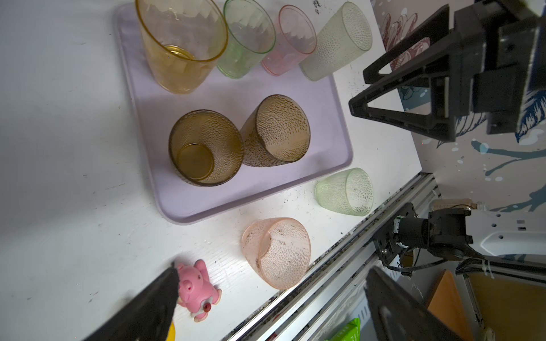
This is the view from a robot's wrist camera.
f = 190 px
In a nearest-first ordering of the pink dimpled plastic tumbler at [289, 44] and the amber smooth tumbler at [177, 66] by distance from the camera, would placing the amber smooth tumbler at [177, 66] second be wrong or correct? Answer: wrong
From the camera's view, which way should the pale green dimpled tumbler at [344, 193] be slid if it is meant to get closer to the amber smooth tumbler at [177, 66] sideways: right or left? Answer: left
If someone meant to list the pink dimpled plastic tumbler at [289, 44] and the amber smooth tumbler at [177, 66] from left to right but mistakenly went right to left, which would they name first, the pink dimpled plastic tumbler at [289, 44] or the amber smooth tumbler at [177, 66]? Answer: the pink dimpled plastic tumbler
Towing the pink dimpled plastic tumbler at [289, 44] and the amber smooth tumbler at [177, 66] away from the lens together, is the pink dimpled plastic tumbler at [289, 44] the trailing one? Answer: no
